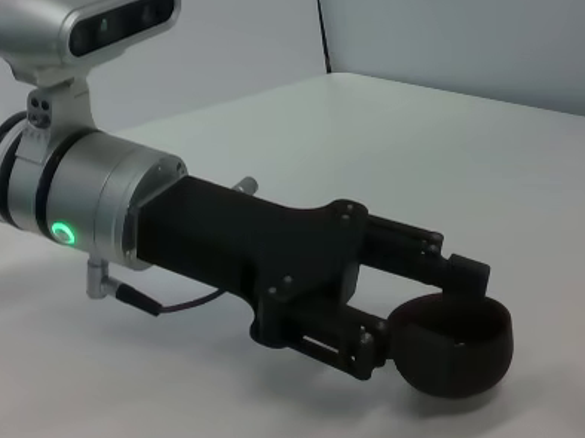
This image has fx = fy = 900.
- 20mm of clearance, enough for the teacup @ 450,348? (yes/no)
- no
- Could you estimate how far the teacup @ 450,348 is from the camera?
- 35.0cm or so.
